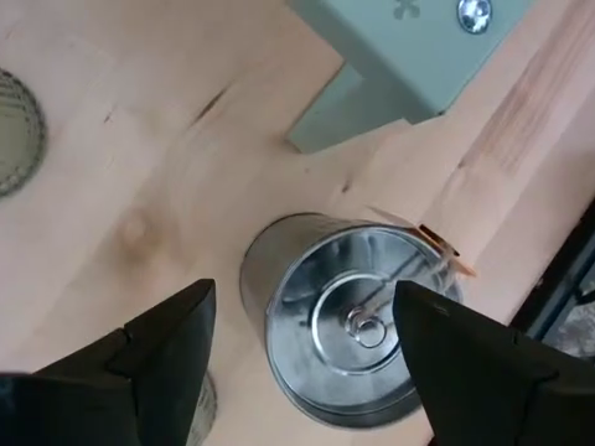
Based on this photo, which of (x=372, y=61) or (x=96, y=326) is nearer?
(x=372, y=61)

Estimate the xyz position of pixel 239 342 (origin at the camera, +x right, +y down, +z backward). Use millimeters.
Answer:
(-33, 68, -224)

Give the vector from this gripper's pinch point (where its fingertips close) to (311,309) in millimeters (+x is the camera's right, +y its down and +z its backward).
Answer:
(4, 12, -39)

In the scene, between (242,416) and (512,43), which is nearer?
(242,416)

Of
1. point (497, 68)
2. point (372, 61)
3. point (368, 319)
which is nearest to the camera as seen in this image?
point (372, 61)

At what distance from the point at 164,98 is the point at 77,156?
53 millimetres

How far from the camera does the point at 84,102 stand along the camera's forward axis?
195 millimetres

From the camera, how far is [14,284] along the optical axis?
0.19 meters

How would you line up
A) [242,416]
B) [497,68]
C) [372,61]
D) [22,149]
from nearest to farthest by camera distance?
[372,61] → [22,149] → [242,416] → [497,68]

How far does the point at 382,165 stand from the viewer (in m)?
0.24

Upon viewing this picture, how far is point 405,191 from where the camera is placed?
0.24 m

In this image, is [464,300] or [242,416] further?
[464,300]

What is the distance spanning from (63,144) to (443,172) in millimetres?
214

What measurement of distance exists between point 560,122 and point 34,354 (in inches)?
13.46

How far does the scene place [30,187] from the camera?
0.19 meters

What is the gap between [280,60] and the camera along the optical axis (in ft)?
0.72

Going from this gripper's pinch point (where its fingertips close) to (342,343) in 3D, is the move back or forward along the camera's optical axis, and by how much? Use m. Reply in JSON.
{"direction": "forward", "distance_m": 0.042}

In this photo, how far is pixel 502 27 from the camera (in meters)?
0.10

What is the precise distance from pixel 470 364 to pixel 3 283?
21.4 centimetres

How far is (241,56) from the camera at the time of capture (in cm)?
21.5

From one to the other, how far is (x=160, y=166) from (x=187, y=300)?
5.41 inches

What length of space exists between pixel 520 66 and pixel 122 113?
24.0cm

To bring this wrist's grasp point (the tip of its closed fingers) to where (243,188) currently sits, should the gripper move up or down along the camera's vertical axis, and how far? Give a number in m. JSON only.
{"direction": "up", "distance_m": 0.039}

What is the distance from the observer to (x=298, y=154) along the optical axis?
22.6 centimetres

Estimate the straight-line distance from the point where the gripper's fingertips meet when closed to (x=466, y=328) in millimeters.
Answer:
44

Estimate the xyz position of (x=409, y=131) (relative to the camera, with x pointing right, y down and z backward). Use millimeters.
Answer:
(66, -54, -243)

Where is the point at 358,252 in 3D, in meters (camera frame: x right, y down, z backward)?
(0.023, 0.011, -0.152)
